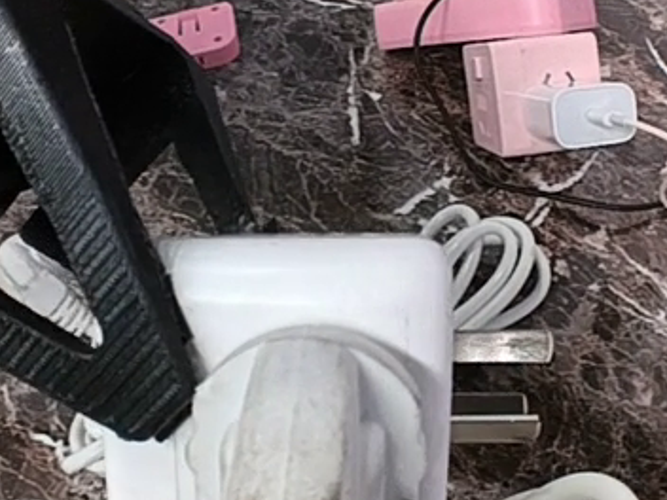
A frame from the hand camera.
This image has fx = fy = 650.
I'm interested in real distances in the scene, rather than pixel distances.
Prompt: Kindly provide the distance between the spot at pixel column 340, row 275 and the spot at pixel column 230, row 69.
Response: 14.1 inches

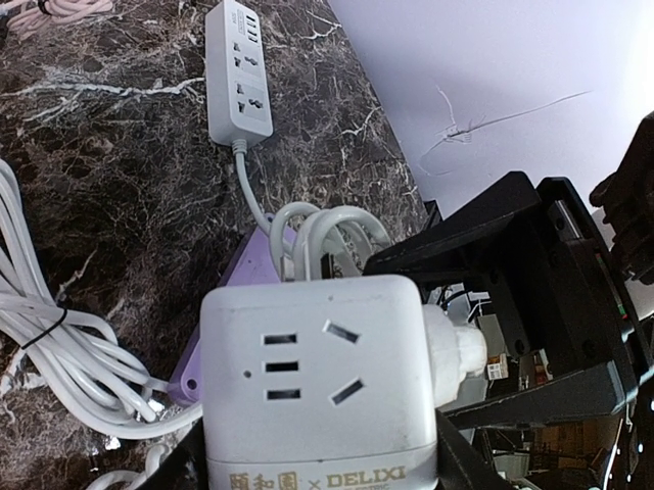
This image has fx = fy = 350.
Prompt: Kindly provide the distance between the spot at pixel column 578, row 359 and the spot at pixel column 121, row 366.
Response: 8.7 inches

